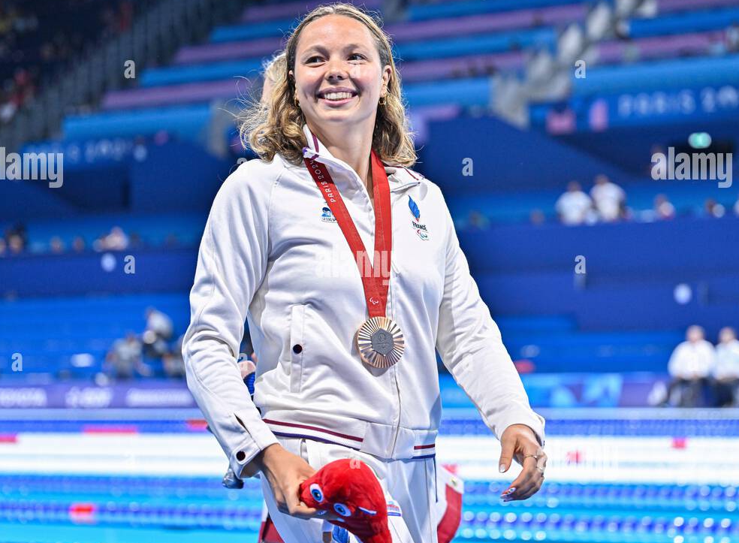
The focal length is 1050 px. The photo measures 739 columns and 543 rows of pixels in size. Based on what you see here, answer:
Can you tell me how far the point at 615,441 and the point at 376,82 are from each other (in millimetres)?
4048

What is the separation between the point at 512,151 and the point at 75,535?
313 inches

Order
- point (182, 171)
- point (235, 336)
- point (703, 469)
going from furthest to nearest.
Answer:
point (182, 171) > point (703, 469) > point (235, 336)

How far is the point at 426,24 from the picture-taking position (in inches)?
629

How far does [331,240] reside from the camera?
154 centimetres

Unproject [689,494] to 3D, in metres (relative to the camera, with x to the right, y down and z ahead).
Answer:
(1.45, 1.01, 4.75)

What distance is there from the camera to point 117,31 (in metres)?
16.8

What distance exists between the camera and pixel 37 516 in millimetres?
4930

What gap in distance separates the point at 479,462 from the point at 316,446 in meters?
3.90

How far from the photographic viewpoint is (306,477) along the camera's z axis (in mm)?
1384

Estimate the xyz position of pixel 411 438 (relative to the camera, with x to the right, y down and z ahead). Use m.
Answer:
(0.06, 0.25, 1.56)

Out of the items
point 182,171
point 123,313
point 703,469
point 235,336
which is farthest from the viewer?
point 182,171

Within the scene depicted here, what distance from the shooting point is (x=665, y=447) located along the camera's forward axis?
524 centimetres

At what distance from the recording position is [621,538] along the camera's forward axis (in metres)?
4.11

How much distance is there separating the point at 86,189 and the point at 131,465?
8.75 metres

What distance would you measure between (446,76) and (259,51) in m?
3.26

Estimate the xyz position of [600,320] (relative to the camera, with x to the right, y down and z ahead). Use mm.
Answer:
(2187, 463, 9934)

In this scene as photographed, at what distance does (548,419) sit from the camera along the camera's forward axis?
19.9 ft

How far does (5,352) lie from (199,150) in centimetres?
367

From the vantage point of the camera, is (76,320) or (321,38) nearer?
(321,38)

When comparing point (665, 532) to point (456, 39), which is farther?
point (456, 39)

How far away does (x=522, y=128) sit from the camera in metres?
11.5

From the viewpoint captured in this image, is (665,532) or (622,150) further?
(622,150)
